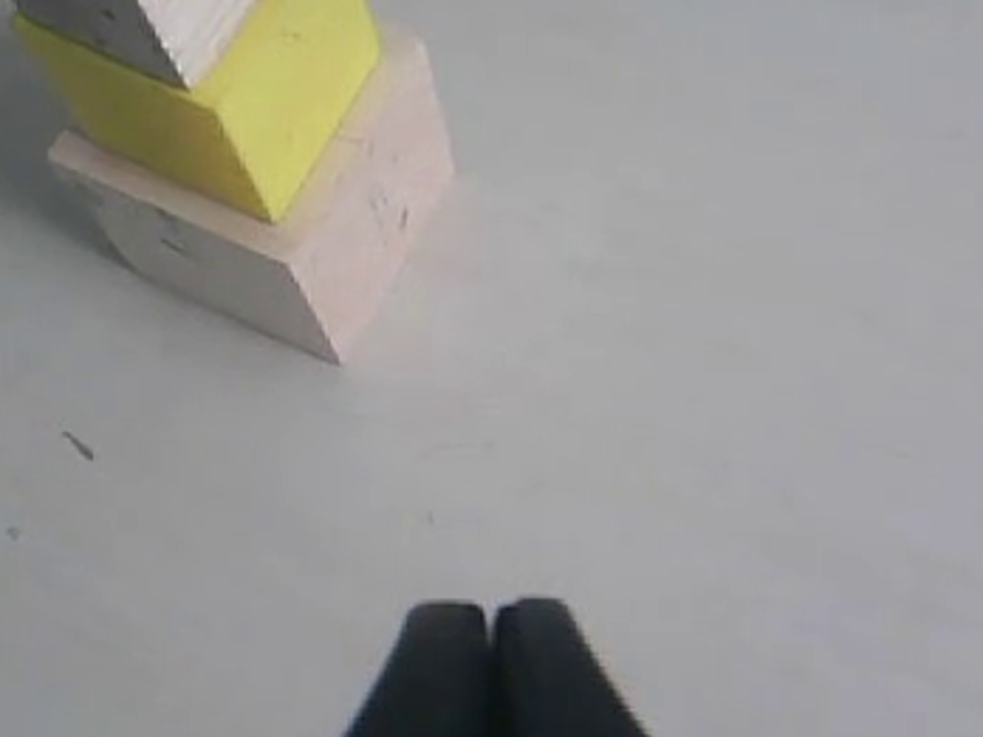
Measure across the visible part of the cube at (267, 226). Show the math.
Physical span: about 10.7 cm
Endpoints: (138, 269), (454, 166)
Apparent span = sqrt((454 - 138)^2 + (269 - 166)^2) = 332 px
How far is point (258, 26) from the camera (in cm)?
32.9
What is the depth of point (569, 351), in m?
0.434
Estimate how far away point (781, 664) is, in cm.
38.9
